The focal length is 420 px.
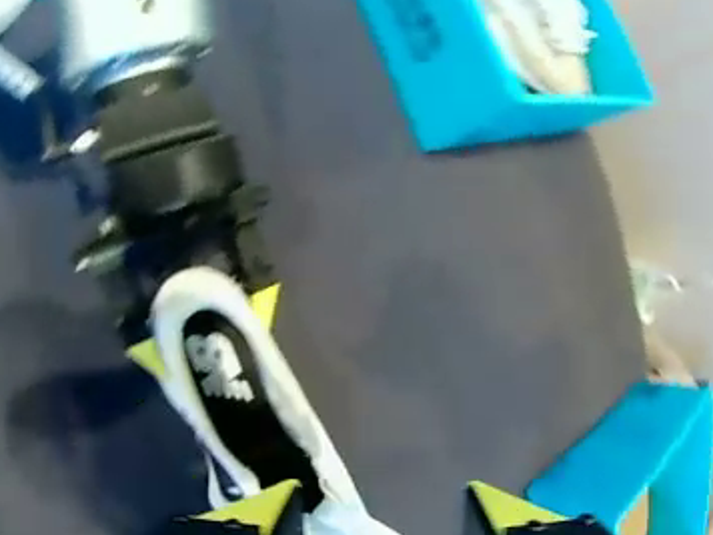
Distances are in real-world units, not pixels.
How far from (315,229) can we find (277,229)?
1.33 inches

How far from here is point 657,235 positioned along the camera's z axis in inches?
54.09

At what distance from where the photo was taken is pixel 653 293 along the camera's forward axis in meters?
1.46

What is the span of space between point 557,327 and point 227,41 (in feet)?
1.61

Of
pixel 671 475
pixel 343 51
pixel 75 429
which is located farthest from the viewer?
pixel 671 475

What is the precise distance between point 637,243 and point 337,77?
1600 millimetres

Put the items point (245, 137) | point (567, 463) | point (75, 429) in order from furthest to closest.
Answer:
point (567, 463) → point (245, 137) → point (75, 429)

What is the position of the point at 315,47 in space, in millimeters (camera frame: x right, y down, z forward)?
(-44, -226, 388)

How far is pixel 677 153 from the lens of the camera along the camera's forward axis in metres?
1.18

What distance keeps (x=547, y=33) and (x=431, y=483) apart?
21.36 inches

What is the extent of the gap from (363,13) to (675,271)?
160.0 cm

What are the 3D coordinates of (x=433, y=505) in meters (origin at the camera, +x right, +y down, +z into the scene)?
(0.079, 0.247, 0.384)

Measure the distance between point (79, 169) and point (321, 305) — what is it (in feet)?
0.80

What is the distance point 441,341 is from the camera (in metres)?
0.41

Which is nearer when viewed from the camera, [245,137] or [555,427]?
[245,137]

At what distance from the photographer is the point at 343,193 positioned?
1.252 ft

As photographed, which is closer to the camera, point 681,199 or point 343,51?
point 343,51

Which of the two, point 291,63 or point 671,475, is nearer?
point 291,63

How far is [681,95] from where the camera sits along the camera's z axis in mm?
1059

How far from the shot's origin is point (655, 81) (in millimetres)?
1127

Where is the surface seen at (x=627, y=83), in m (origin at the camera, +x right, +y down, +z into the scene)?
(0.343, -0.257, 0.432)

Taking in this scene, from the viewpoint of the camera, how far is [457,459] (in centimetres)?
40.1

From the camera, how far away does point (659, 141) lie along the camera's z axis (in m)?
1.22
